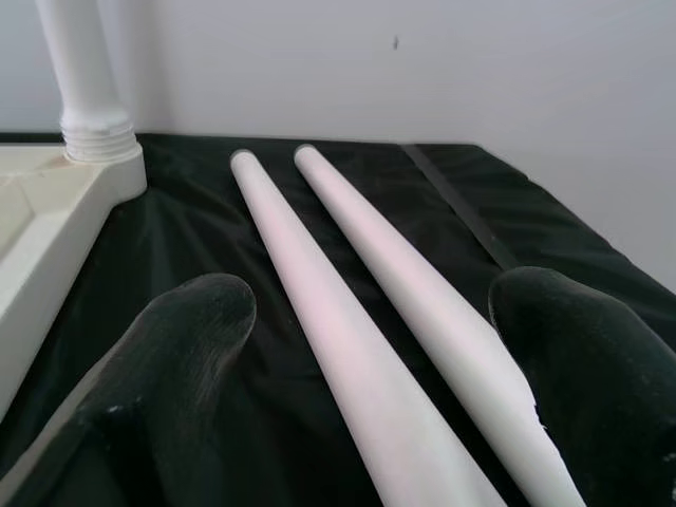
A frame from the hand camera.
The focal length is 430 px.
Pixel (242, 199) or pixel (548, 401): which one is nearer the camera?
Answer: pixel (548, 401)
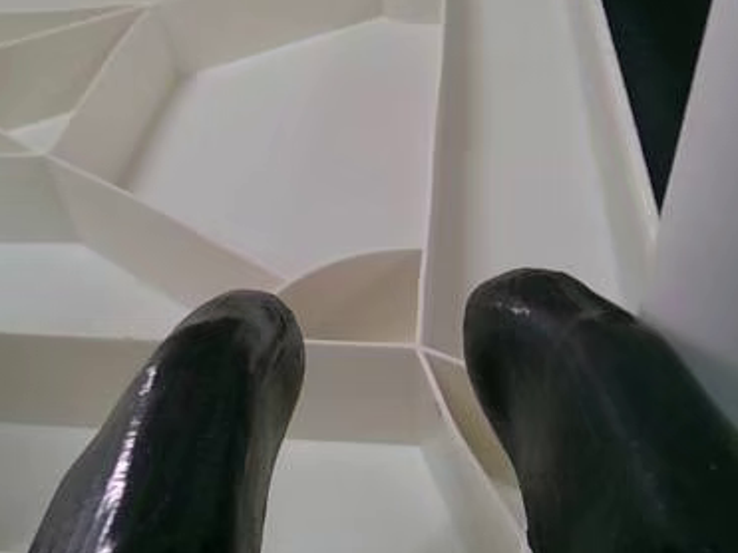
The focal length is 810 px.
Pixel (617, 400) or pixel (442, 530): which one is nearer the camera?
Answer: pixel (617, 400)
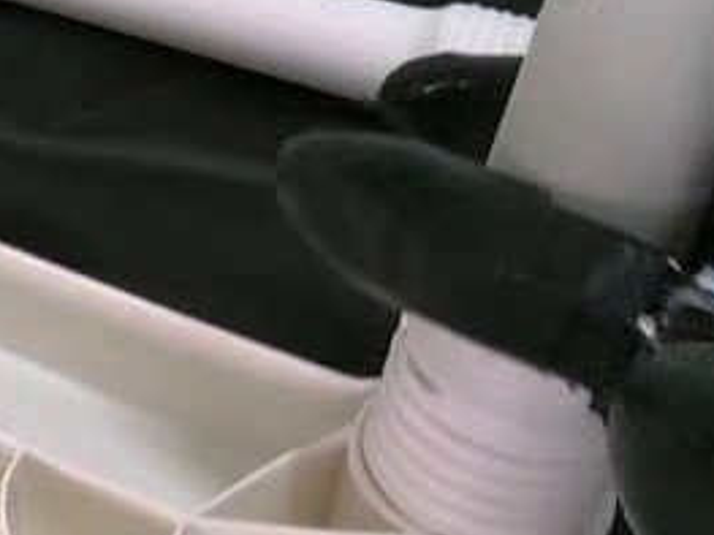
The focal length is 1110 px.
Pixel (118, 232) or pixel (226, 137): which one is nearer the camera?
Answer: pixel (118, 232)
